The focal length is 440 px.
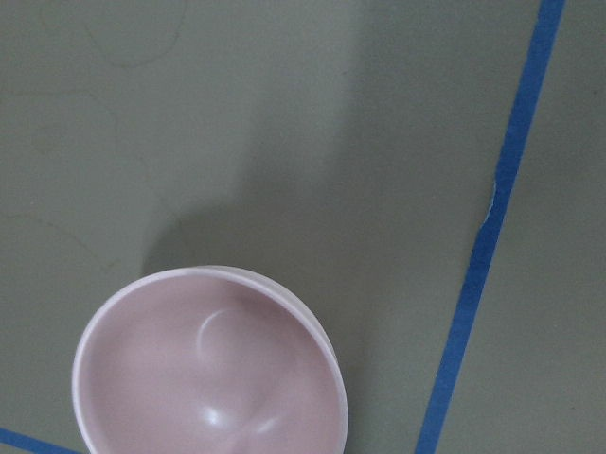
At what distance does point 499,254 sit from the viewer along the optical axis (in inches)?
8.28

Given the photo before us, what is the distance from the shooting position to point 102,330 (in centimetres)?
18.8

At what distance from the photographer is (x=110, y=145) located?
0.229 meters

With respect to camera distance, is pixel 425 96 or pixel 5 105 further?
pixel 5 105

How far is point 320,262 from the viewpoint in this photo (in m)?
0.223

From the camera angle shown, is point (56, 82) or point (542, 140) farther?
point (56, 82)

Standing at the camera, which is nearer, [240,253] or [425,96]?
[425,96]

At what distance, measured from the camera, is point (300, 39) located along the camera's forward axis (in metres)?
0.208

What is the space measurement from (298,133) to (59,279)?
6.20 inches

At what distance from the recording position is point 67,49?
22.5 centimetres

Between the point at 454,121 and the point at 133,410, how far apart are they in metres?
0.202

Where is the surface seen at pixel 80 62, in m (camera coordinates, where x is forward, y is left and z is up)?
(0.225, 0.115, 0.084)

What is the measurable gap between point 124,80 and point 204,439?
0.614 ft

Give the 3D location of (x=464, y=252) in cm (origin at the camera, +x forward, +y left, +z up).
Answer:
(21.2, -7.8, -1.3)

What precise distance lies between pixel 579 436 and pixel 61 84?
0.321 m

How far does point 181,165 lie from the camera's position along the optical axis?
0.226m

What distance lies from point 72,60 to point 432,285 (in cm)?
21.7

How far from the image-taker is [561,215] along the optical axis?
20.3 centimetres

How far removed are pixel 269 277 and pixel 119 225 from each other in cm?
8.6

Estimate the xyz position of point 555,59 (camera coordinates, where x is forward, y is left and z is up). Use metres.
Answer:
(0.193, -0.112, 0.074)

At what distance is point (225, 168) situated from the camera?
22.3 centimetres
